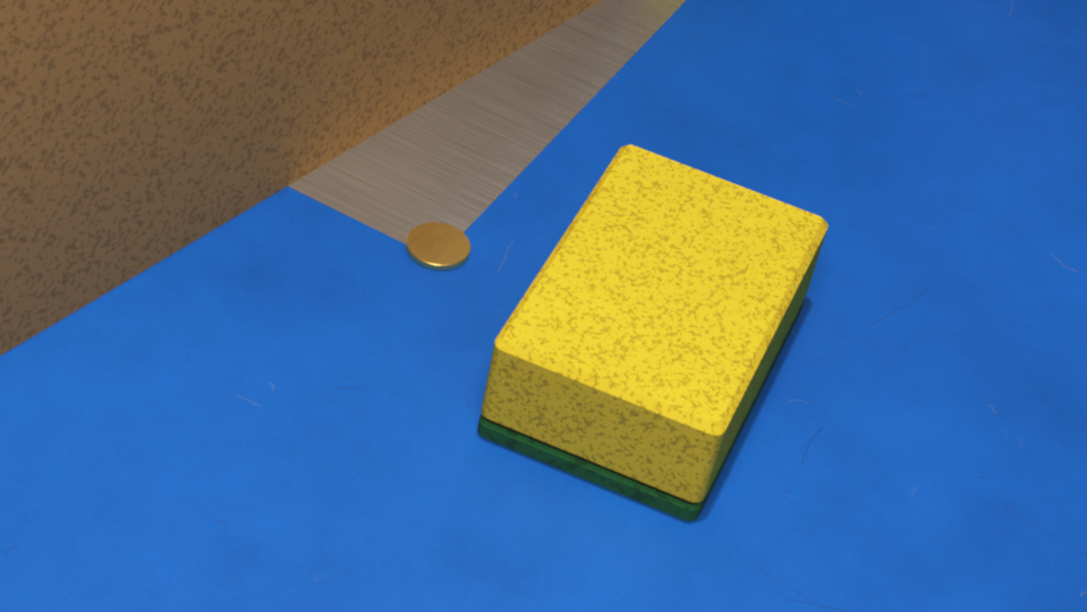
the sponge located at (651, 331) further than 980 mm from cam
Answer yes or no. no
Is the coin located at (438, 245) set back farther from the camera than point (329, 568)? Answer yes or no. yes
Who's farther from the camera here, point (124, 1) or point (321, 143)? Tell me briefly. I'd go with point (321, 143).
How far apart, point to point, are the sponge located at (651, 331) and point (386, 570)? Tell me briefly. Roughly 91 mm.
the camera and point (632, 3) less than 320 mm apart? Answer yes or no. no
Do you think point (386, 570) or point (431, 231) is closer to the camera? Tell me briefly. Should be point (386, 570).
